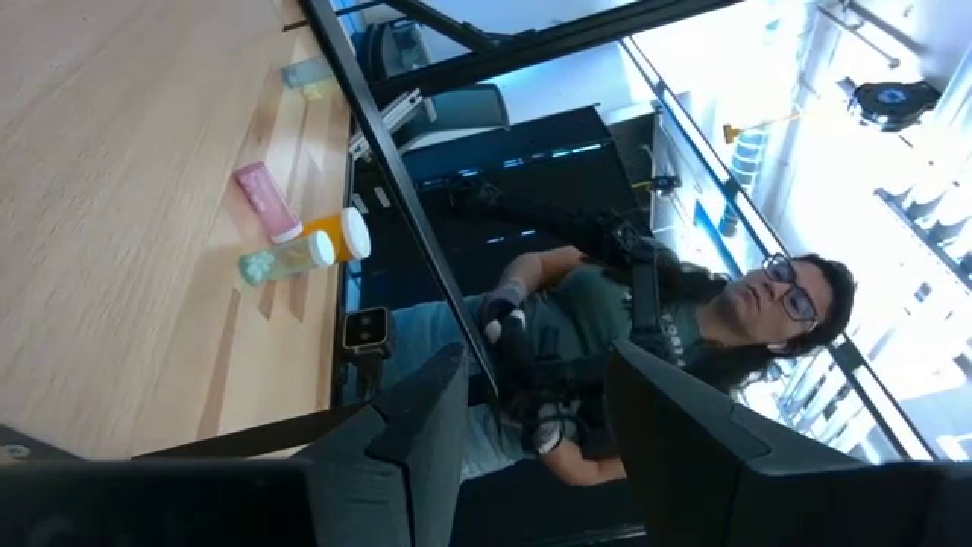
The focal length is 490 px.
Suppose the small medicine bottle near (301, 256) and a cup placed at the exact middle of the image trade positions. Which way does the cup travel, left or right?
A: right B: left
B
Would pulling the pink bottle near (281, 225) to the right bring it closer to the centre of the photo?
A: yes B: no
A
